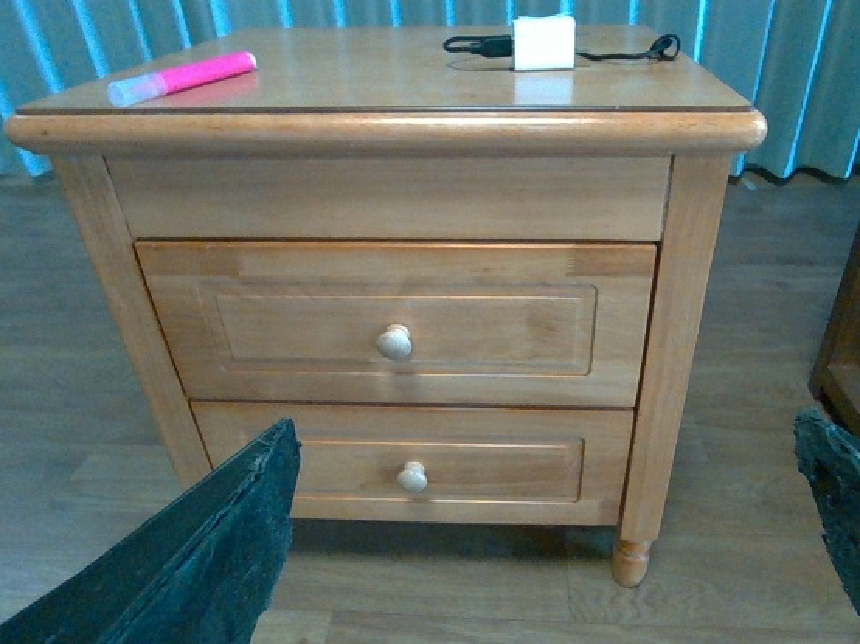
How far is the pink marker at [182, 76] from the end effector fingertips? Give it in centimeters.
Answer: It measures 43.5 centimeters.
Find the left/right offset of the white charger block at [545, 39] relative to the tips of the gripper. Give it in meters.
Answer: Roughly 0.032 meters to the right for the white charger block at [545, 39].
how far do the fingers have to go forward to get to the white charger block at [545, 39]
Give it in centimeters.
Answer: 41.9 centimeters more.
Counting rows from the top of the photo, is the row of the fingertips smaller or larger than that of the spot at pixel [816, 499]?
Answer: The row number is smaller for the fingertips.
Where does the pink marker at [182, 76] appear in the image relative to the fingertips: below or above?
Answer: In the image, the pink marker at [182, 76] is above the fingertips.
